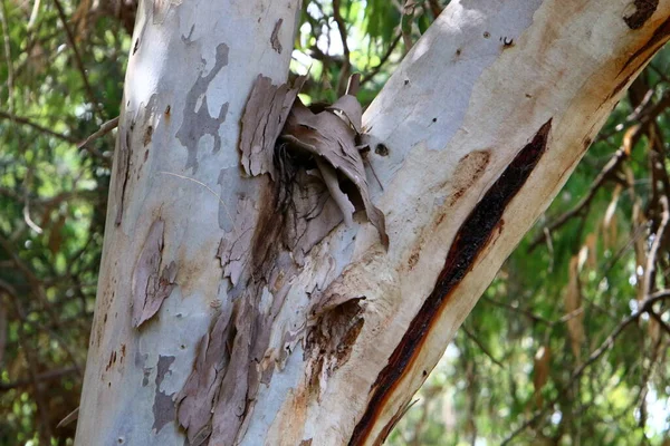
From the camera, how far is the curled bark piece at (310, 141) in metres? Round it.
1.6
